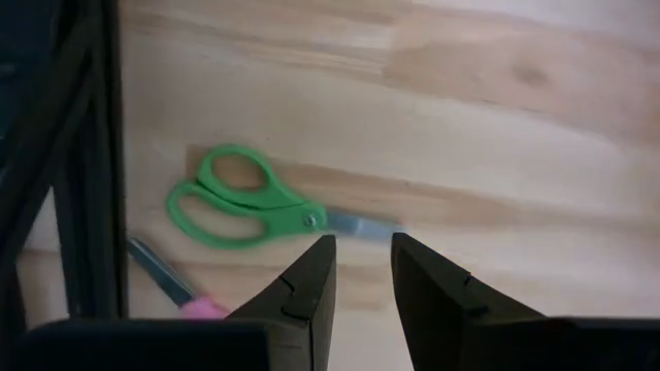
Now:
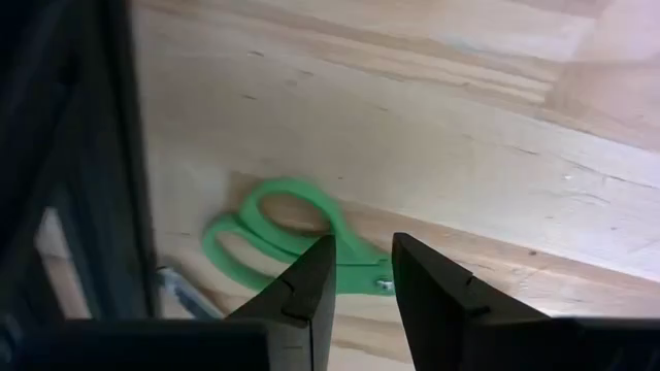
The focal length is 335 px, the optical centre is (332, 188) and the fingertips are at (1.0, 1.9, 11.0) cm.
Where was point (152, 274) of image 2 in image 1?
[122, 252]
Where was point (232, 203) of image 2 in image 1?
[189, 171]
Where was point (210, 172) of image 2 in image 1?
[173, 146]
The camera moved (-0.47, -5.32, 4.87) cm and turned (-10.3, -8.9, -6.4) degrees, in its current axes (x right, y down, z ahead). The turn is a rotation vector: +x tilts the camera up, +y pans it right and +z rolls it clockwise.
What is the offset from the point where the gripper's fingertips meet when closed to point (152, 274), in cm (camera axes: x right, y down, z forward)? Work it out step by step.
Same point in image 1: (122, 252)
Lens distortion: small
Without the rotation = (122, 252) rotated by (10.3, 8.9, 6.4) degrees = (188, 170)
Shift in y = 170 − 274 = -104 px
Pixels from centre = 170 − 188 = -18 px
Depth = (focal length × move down − pixels from centre × move ahead) ÷ shift = (335 × (-5.32) − (-18) × 4.87) ÷ (-104) = (-1782.2 − (-87.66)) ÷ (-104) = -1694.54 ÷ (-104) = 16.3 cm
Right of the camera = (x − centre x) × depth ÷ focal length = (152 − 332) × 16.3 ÷ 335 = -8.8 cm
Down from the camera = (y − centre y) × depth ÷ focal length = (274 − 188) × 16.3 ÷ 335 = 4.2 cm
From the fingertips = (right, down, depth) − fingertips = (-8.8, 4.2, 16.3) − (1.0, 1.9, 11.0) = (-9.8, 2.3, 5.3) cm
Would the fingertips close on that exact spot? no
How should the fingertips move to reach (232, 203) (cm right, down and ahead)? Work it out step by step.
Same point in image 1: (189, 171)
Lens distortion: small
Without the rotation = (189, 171) rotated by (10.3, 8.9, 6.4) degrees = (250, 99)
Shift in y = 99 − 203 = -104 px
Pixels from centre = 99 − 188 = -89 px
Depth = (focal length × move down − pixels from centre × move ahead) ÷ shift = (335 × (-5.32) − (-89) × 4.87) ÷ (-104) = (-1782.2 − (-433.43)) ÷ (-104) = -1348.77 ÷ (-104) = 13.0 cm
Right of the camera = (x − centre x) × depth ÷ focal length = (232 − 332) × 13.0 ÷ 335 = -3.9 cm
Down from the camera = (y − centre y) × depth ÷ focal length = (203 − 188) × 13.0 ÷ 335 = 0.6 cm
From the fingertips = (right, down, depth) − fingertips = (-3.9, 0.6, 13.0) − (1.0, 1.9, 11.0) = (-4.9, -1.3, 2.0) cm
Would the fingertips close on that exact spot? no
